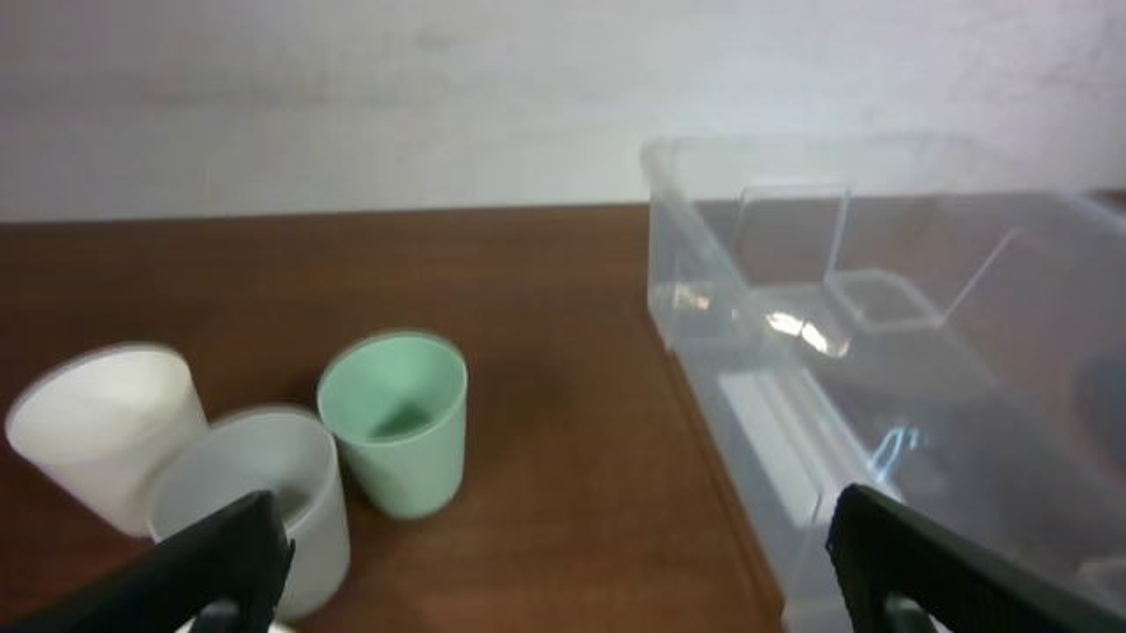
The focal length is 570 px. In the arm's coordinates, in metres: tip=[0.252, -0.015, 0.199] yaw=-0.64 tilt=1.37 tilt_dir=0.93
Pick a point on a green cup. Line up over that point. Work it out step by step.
Green cup: at (393, 387)
Spot straight below the gripper: below the image
Offset right in the image ~ -0.100 m
Offset up in the image ~ 0.189 m
Image right, in the arm's axes = (cos(yaw), sin(yaw)) = (cos(-0.64), sin(-0.64)) = (0.802, -0.597)
Image up, in the arm's axes = (-sin(yaw), cos(yaw)) = (0.597, 0.802)
Move = offset right * image right + offset up * image up = -0.100 * (0.802, -0.597) + 0.189 * (0.597, 0.802) = (0.033, 0.211) m
Target = tip + move = (0.252, -0.015) + (0.033, 0.211) = (0.285, 0.196) m
Distance to move = sqrt(0.033**2 + 0.211**2) = 0.214 m
Lined up already (within 0.02 m)? 0.214 >= 0.02, so no
